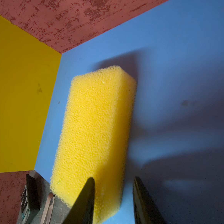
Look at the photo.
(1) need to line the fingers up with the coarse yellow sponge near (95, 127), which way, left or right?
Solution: The lateral correction needed for the coarse yellow sponge near (95, 127) is to the left.
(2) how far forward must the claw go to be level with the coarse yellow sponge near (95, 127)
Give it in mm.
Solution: Depth-wise, along the approach, the coarse yellow sponge near (95, 127) lies in front of the fingers by 26 mm.
